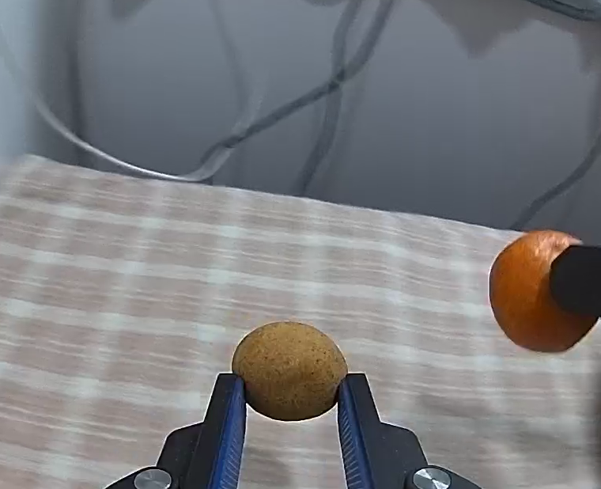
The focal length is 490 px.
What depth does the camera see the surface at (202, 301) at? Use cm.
approx. 23.6 cm
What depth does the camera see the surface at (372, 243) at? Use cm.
approx. 29.1 cm
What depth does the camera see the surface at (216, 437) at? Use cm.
approx. 8.9 cm
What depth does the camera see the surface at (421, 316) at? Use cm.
approx. 25.4 cm
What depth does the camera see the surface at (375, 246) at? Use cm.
approx. 29.0 cm
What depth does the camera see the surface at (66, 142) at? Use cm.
approx. 42.1 cm
